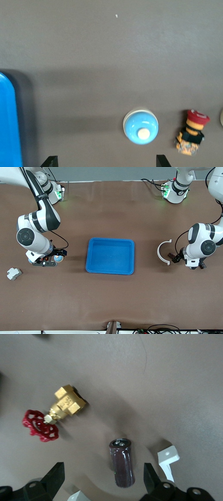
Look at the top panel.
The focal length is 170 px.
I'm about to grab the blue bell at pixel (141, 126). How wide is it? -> ~62 mm
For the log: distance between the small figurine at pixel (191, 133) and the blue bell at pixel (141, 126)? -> ~96 mm
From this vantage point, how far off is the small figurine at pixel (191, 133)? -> ~296 mm
